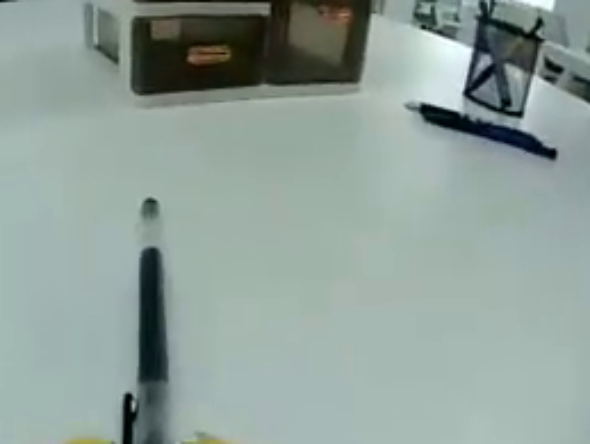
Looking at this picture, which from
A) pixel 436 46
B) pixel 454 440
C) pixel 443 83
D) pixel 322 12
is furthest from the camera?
pixel 436 46

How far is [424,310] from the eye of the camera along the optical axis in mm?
193

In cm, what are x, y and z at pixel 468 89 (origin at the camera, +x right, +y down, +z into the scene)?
(21.2, -14.9, 52.9)

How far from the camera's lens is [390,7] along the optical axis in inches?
150.46

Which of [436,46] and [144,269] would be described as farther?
[436,46]

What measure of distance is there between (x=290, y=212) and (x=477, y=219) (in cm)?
11.6

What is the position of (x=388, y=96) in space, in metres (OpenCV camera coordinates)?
(0.097, -0.120, 0.461)

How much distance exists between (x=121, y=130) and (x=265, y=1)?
154 millimetres

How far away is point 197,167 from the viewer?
263 mm

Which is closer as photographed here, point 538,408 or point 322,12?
point 538,408

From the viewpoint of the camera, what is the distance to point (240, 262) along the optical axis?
0.198m

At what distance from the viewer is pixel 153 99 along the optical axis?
1.086 ft

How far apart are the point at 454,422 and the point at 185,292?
10.9cm

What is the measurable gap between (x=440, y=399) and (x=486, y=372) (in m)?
0.028

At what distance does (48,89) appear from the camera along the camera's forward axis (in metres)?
0.343

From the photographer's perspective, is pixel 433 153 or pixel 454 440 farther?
pixel 433 153

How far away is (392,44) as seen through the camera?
2.461 feet

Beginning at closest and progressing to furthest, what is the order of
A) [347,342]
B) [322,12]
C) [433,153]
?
[347,342] < [433,153] < [322,12]

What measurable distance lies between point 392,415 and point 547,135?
444 millimetres

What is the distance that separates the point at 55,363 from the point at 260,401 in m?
0.066

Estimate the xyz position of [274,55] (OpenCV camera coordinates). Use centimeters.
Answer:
(-1.2, -13.3, 37.3)

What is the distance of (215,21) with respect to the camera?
32.7 cm

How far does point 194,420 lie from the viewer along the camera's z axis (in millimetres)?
130
